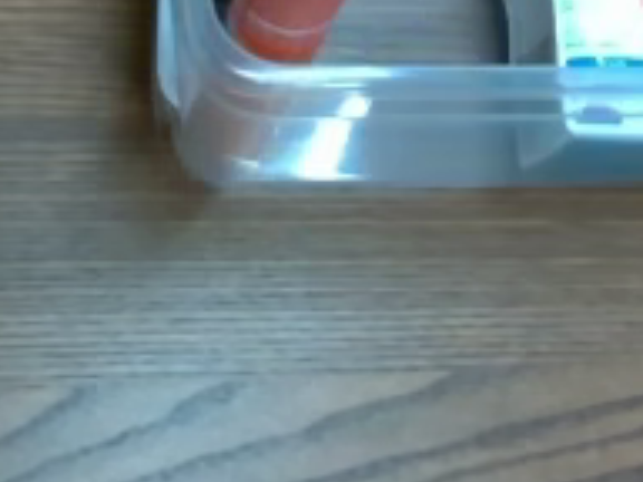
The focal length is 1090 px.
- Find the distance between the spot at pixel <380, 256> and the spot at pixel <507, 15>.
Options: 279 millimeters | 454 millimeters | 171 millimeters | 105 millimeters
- 105 millimeters
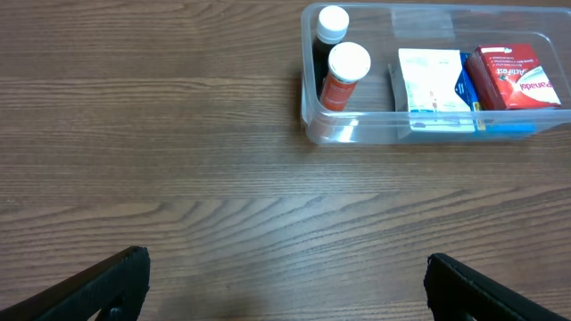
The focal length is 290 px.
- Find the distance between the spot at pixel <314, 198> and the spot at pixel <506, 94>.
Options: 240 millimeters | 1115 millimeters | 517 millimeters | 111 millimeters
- 240 millimeters
